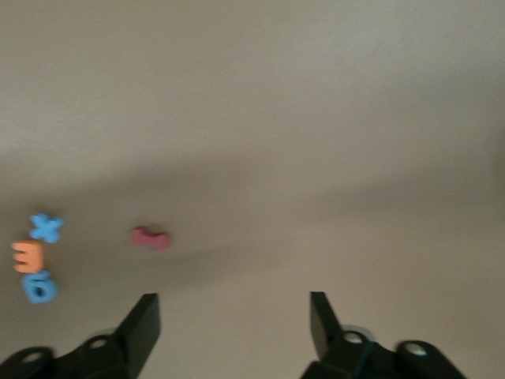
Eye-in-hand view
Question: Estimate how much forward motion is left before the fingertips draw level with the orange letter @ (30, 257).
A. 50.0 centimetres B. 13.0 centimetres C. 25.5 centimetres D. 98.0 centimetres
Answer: B

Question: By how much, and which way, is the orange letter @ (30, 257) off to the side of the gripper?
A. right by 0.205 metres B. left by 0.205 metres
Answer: B

